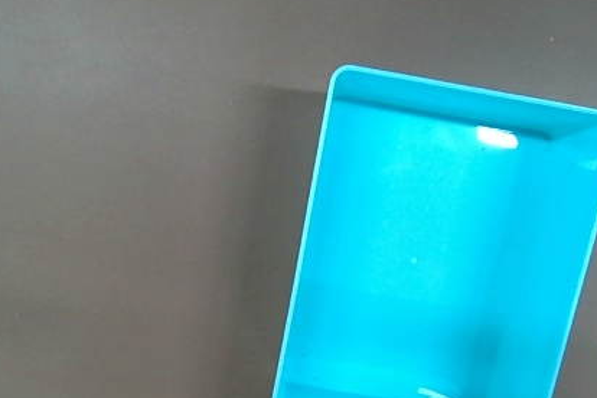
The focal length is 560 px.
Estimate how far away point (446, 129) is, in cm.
54.7
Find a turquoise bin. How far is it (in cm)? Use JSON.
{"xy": [457, 198], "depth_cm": 55.8}
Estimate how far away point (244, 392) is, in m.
0.59
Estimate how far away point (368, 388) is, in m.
0.59
